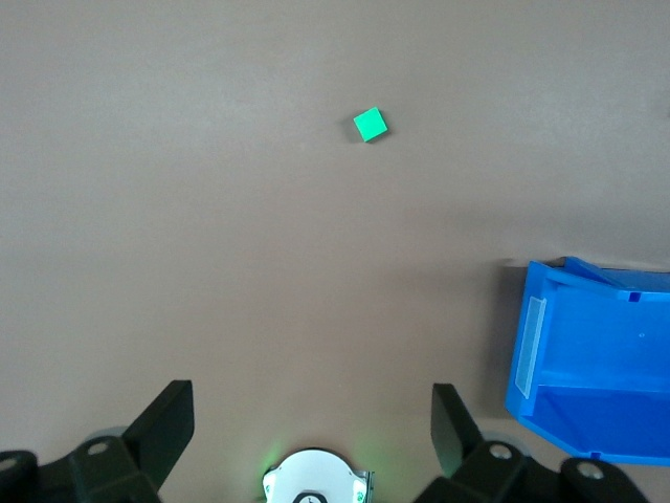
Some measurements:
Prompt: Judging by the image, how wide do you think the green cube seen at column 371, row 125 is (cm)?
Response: about 4 centimetres

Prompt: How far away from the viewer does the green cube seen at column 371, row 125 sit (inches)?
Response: about 21 inches

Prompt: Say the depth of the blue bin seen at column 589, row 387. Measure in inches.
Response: about 25 inches

